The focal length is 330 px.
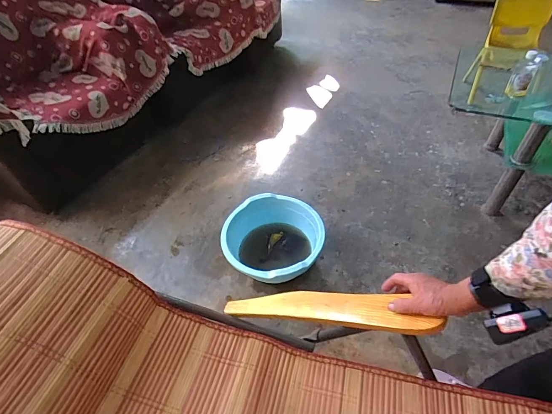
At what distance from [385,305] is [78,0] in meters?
2.216

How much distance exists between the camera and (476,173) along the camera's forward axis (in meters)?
1.602

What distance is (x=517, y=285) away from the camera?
0.409 metres

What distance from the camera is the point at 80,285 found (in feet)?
2.060

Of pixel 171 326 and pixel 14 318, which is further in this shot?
pixel 171 326

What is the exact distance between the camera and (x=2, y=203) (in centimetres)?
196.2

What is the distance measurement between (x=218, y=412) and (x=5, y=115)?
1.336 meters

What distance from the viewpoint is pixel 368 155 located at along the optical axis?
5.890ft

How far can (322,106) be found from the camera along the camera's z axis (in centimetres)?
226.4

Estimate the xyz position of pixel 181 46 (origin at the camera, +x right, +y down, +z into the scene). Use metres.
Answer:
(-0.574, -0.979, 2.002)

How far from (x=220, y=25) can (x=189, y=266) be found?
1.748 metres

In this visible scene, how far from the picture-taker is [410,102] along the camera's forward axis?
2.191 m

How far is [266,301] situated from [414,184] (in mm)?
1186

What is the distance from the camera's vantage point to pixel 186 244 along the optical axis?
4.676 feet

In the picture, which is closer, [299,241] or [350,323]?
[350,323]

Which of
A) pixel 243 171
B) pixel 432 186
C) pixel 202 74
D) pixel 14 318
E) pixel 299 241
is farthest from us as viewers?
pixel 202 74

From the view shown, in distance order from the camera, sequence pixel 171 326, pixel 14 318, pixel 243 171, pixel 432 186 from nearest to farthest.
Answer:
pixel 14 318 → pixel 171 326 → pixel 432 186 → pixel 243 171

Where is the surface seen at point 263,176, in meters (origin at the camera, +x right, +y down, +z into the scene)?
(-0.065, -0.161, 1.735)

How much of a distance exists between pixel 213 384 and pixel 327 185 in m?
1.160

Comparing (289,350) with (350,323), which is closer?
(350,323)

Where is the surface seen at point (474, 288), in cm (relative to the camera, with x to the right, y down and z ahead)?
(27.7, 11.4, 45.7)

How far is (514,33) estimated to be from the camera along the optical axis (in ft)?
6.425

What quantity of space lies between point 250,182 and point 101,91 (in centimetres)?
85.0
